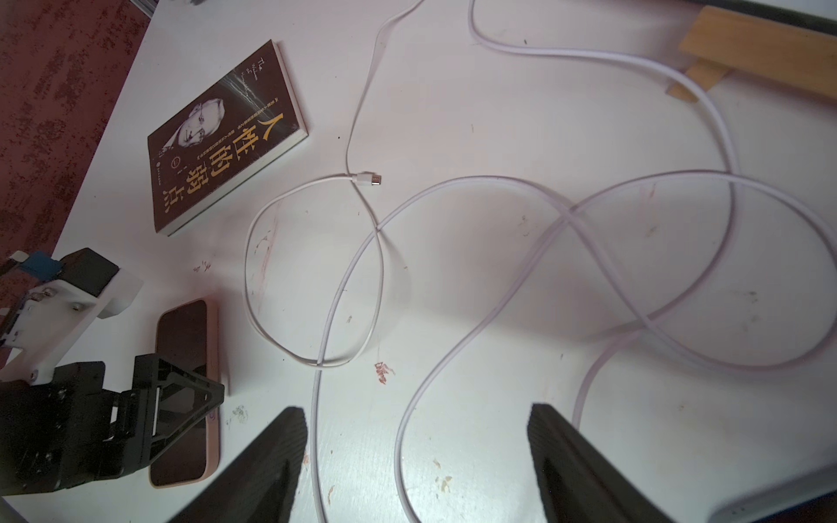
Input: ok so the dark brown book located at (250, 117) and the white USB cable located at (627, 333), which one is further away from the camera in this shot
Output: The dark brown book
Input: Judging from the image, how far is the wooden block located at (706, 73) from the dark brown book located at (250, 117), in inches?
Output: 15.9 inches
